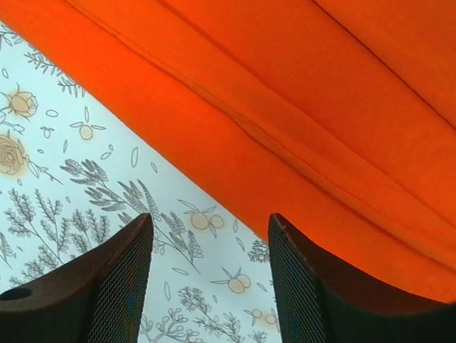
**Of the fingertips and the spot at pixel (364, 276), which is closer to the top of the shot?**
The fingertips are nearer the top of the shot than the spot at pixel (364, 276).

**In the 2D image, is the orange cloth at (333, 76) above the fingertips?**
Yes.

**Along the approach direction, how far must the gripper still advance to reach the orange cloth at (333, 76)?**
That'd be 3.3 inches.

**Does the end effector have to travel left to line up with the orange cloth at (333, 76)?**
no

